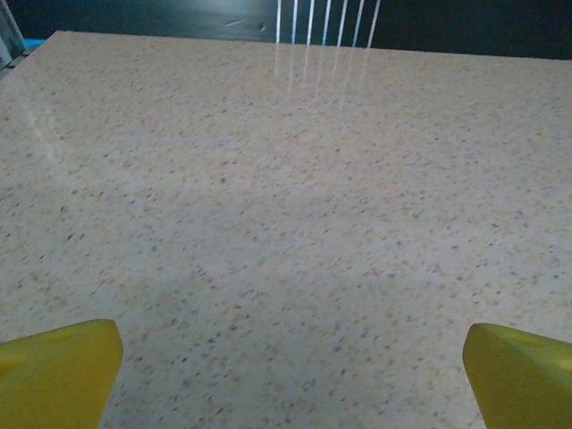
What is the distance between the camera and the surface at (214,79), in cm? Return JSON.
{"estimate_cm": 34.6}
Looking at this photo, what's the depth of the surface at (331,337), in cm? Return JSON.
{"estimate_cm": 17.6}
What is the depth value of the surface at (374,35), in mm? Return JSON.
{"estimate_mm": 411}
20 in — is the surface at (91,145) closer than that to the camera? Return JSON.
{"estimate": true}
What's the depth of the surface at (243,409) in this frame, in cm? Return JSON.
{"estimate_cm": 15.1}
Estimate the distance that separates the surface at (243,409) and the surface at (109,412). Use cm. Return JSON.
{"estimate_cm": 5.7}
